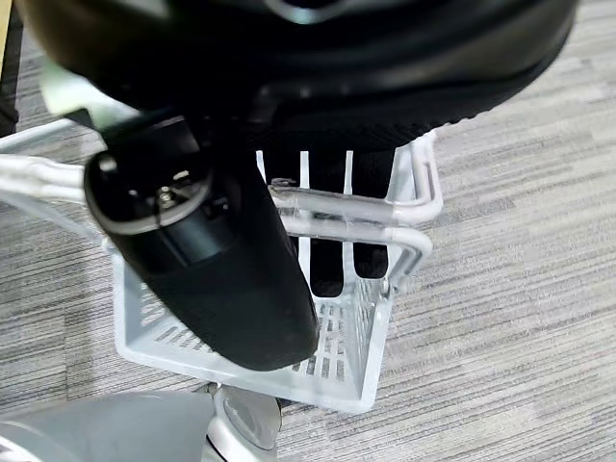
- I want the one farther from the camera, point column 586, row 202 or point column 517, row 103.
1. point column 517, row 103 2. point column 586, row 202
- 1
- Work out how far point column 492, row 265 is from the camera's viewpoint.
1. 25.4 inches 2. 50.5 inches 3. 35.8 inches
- 1
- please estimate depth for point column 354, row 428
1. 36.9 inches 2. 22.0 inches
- 2
